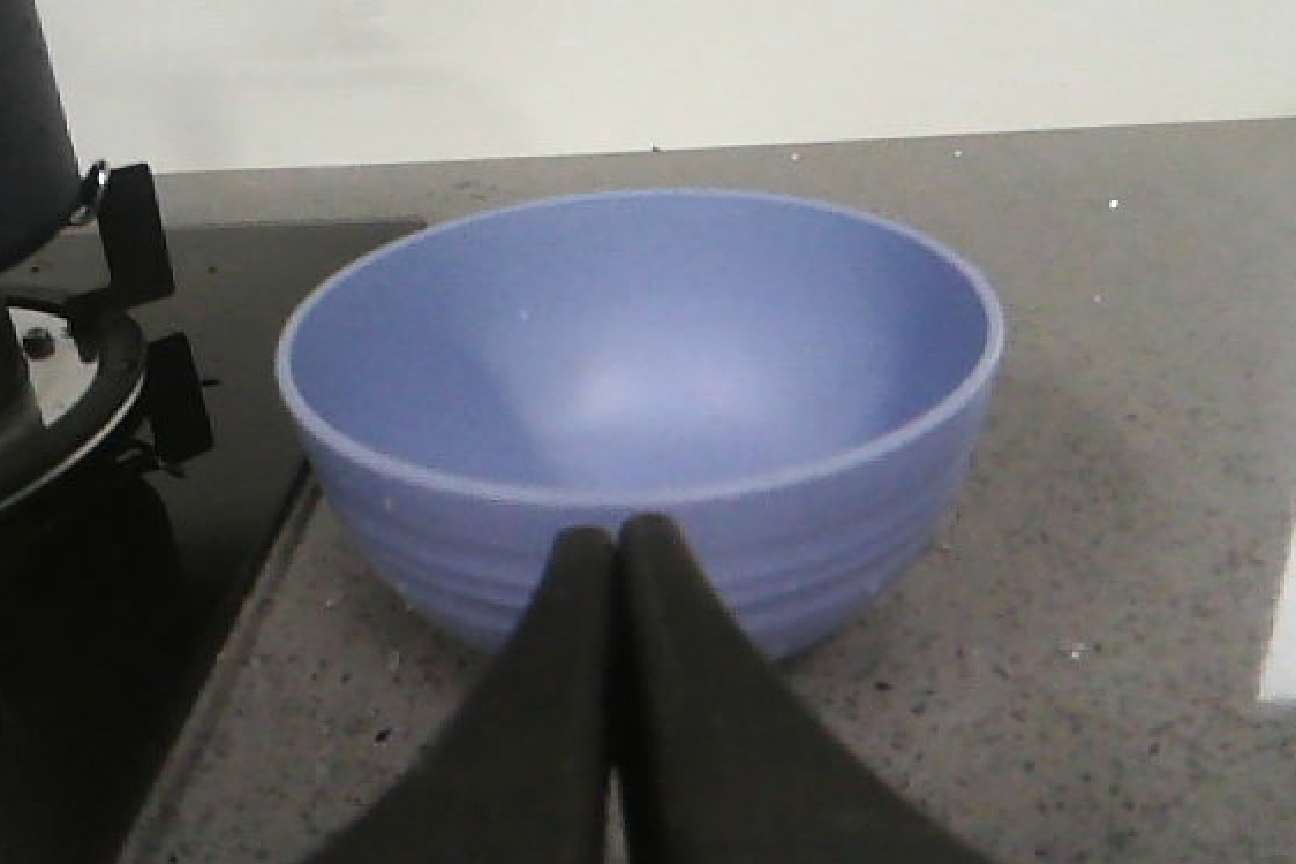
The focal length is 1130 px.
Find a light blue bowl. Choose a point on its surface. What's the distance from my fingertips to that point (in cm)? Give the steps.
Where the fingertips would meet: at (627, 604), depth ≈ 11.7 cm
Light blue bowl: at (752, 367), depth ≈ 29.9 cm
Ahead = object depth - fingertip depth = 29.9 - 11.7 = 18.2 cm
Right of the fingertips ≈ 3.4 cm
Down from the fingertips ≈ -1.4 cm
Straight-line distance = √(ahead² + right² + down²) = √(18.2² + 3.4² + (-1.4)²) = 18.6 cm
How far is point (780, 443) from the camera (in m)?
0.283
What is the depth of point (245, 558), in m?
0.279
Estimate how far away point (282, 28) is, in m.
0.561
